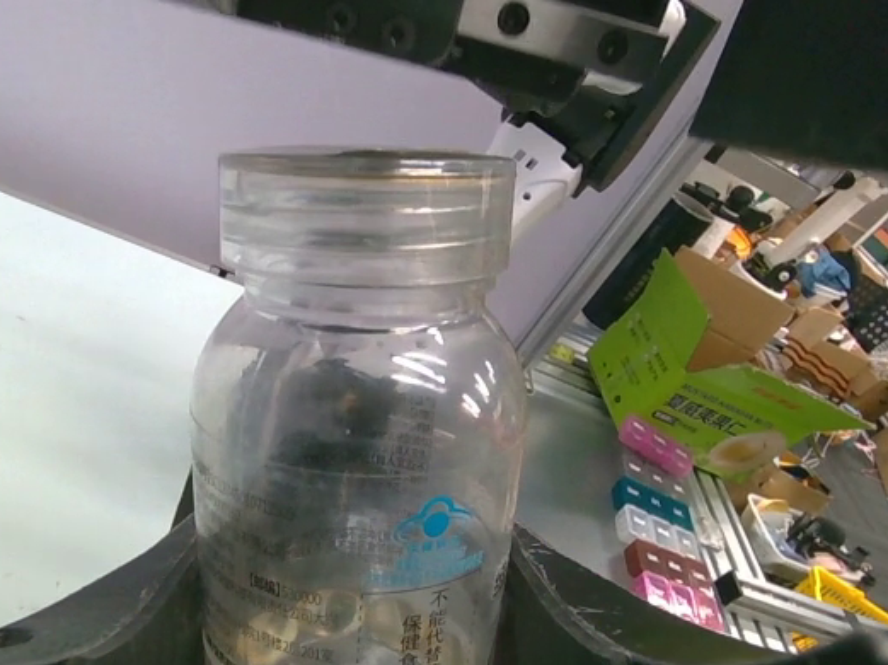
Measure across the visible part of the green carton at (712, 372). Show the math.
Actual size ≈ 25.5 cm
Endpoints: (629, 309), (801, 439)
Apparent size = √((801 - 629)² + (439 - 309)²) = 216 px
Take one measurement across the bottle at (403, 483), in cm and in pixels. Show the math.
Actual size ≈ 5.1 cm
Endpoints: (195, 483), (517, 483)
Apparent size = 517 - 195 = 322 px
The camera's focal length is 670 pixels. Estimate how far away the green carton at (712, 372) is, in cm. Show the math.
Distance from the camera = focal length · actual size / apparent size = 670 · 25.5 / 216 = 79.1 cm
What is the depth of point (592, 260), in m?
0.75
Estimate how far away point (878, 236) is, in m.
4.08
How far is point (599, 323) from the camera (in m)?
0.99
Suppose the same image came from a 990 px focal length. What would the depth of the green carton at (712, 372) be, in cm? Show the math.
Distance from the camera = focal length · actual size / apparent size = 990 · 25.5 / 216 = 116.9 cm
